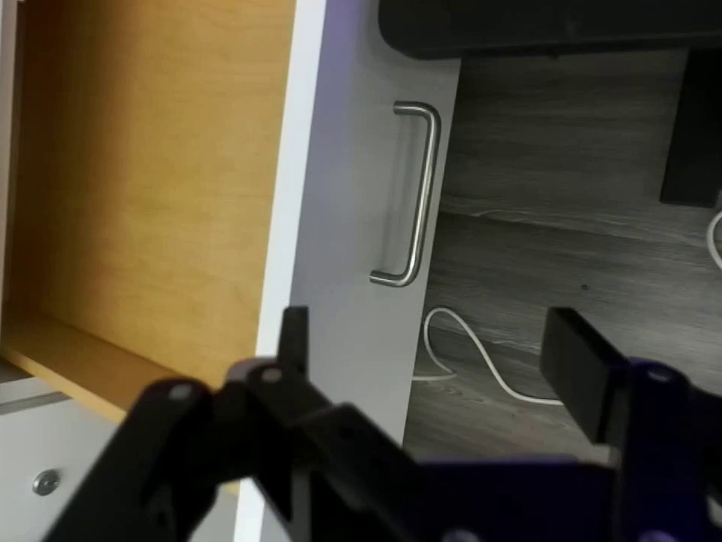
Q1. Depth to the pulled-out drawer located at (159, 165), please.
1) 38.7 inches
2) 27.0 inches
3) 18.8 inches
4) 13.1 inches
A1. 3)

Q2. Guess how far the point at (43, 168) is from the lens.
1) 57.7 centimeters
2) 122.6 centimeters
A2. 1)

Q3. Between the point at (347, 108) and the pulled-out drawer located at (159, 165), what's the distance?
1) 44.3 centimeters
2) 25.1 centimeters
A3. 2)

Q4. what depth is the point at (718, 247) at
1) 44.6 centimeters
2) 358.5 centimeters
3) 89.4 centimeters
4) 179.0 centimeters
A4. 3)

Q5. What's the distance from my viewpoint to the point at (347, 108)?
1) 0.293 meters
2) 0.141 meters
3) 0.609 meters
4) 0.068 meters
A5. 1)

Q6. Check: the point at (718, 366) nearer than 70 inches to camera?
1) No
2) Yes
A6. 2)

